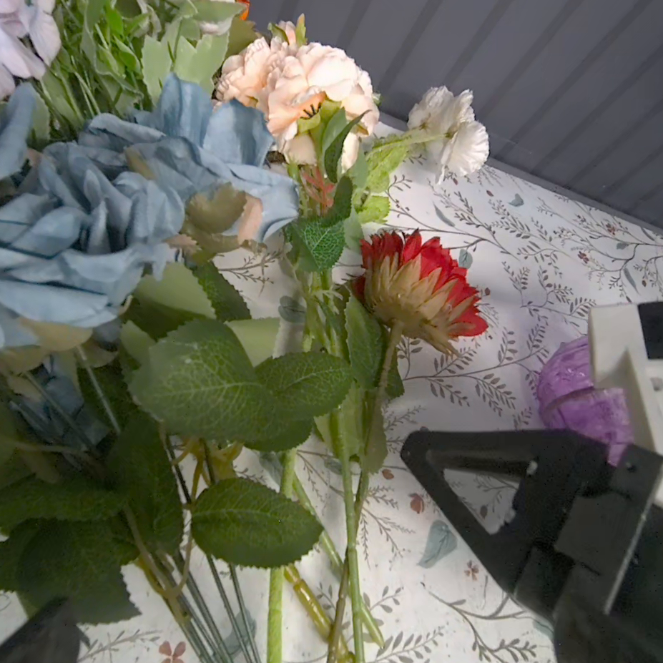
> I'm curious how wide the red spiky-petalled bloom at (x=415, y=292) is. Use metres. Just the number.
0.059
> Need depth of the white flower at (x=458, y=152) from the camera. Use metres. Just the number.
0.396
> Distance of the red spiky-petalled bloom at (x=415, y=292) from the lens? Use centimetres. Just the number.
29.5
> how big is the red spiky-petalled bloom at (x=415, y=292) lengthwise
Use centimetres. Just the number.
8.5
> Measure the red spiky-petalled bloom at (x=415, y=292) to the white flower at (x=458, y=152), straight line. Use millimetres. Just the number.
166
